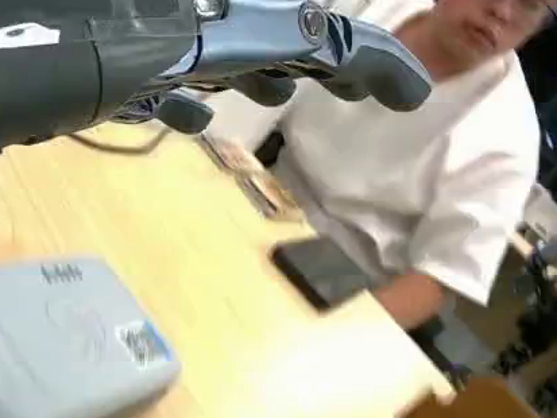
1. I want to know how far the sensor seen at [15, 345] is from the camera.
23.2 centimeters.
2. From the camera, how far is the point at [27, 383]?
22.2 centimeters.
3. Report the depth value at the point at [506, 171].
86.8 centimeters.
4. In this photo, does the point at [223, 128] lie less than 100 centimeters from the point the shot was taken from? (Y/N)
Y.
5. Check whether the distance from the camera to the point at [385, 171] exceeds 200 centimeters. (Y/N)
N.
